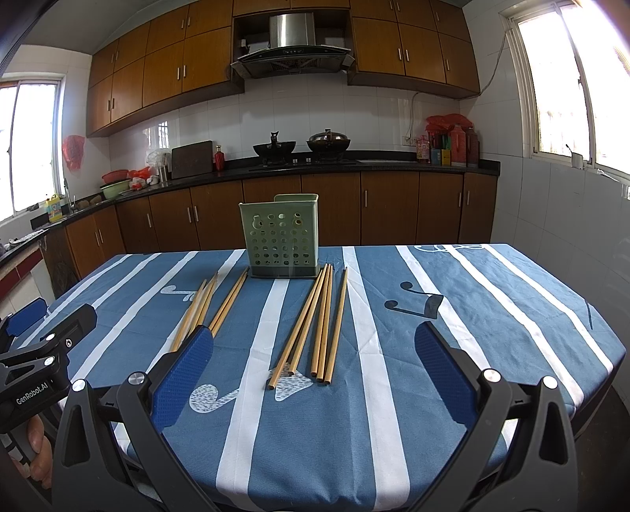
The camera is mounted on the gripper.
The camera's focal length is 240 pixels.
(1) What depth does the camera see the spot at pixel [179, 154] at? Round it. Tell me briefly.
Solution: 177 cm from the camera.
(2) Camera-to-spot at pixel [121, 246] range? Round it. Tell me briefly.
Solution: It's about 152 cm away.
(3) I'd like the distance from the camera to the spot at pixel [139, 319]. Round it. Tell me briefly.
Solution: About 32 cm.
(4) How far off is the spot at pixel [266, 221] from whoever took this picture? Round it. Tell me briefly.
Solution: Its depth is about 40 cm.
(5) Say the depth of the spot at pixel [182, 310]. Round it. Tell me briefly.
Solution: Its depth is about 35 cm.
(6) Tell me the distance from the viewpoint to the spot at pixel [392, 449]. Round it. Tell me briefly.
Solution: The camera is 15 cm from the spot at pixel [392, 449].
